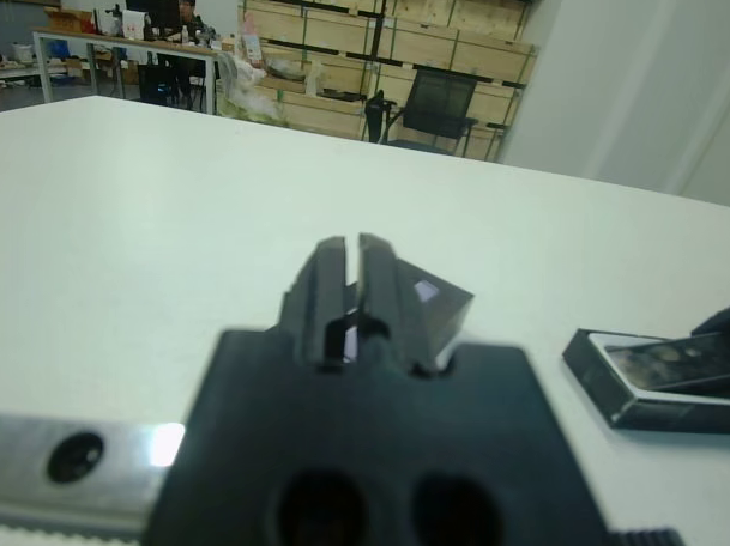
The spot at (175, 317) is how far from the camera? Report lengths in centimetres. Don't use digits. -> Eighteen centimetres.
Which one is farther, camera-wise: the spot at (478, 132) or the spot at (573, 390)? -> The spot at (478, 132).
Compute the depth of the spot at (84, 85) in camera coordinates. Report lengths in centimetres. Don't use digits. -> Three hundred forty-four centimetres.
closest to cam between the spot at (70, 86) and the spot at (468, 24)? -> The spot at (468, 24).
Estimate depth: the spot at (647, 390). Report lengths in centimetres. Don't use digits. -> Seventeen centimetres.
